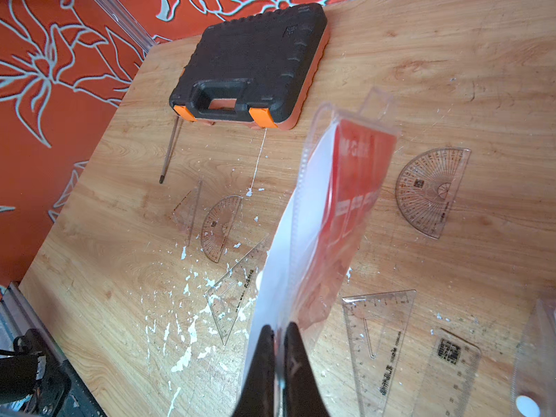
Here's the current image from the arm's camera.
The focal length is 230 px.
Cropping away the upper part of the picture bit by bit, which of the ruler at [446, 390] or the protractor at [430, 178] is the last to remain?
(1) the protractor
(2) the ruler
(2) the ruler
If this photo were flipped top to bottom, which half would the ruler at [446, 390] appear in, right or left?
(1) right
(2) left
(1) right
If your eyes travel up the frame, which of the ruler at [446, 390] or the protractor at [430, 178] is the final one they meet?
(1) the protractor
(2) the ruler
(1) the protractor
